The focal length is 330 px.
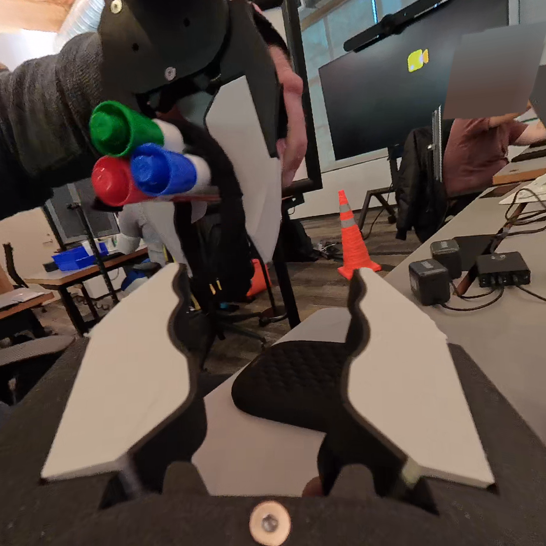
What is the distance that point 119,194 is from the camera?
0.413ft

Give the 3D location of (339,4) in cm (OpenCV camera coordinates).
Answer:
(86.6, -351.3, 466.4)

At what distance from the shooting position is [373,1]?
441.8 centimetres

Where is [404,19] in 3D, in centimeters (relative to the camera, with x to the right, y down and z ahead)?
(108.2, -208.4, 293.6)

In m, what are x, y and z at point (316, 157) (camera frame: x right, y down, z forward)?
(0.078, -0.209, 0.627)

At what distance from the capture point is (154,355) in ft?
0.26

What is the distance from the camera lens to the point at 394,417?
0.221 feet

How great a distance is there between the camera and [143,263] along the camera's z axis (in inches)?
67.81

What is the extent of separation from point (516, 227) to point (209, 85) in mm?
915

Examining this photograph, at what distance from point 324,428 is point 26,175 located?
0.41 metres

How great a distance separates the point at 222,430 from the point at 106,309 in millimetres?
3628

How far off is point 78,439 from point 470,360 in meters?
0.09

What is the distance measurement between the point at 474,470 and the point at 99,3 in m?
4.47

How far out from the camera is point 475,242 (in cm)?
81.5

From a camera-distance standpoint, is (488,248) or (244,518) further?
(488,248)

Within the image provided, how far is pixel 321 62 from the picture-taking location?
5.05m

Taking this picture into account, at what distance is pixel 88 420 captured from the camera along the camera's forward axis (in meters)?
0.06

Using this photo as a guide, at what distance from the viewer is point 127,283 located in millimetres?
1943

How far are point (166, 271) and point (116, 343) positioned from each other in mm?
37
